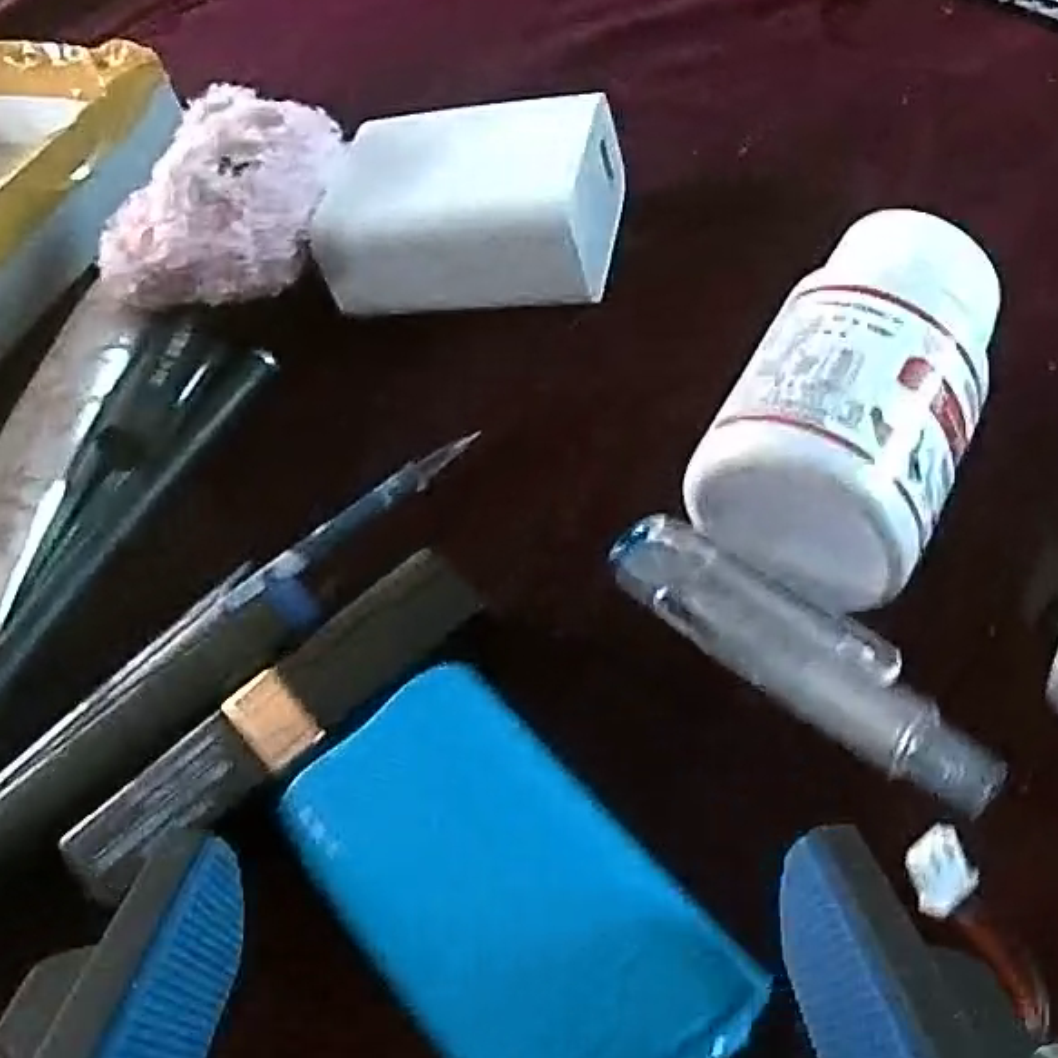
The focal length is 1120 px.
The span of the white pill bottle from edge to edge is 3.3 cm.
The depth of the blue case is 12.7 cm.
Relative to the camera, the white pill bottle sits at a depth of 14.2 cm.
